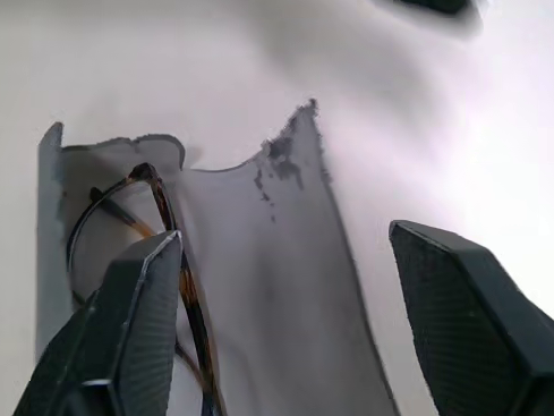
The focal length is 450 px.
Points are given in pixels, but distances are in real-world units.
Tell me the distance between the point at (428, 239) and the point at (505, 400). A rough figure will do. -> 3 centimetres
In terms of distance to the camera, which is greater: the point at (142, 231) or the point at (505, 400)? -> the point at (142, 231)
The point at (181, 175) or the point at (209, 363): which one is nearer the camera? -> the point at (209, 363)
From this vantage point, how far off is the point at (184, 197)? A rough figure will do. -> 19 centimetres
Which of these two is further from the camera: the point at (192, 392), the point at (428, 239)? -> the point at (192, 392)
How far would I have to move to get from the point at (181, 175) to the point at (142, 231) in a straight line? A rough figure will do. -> 4 centimetres
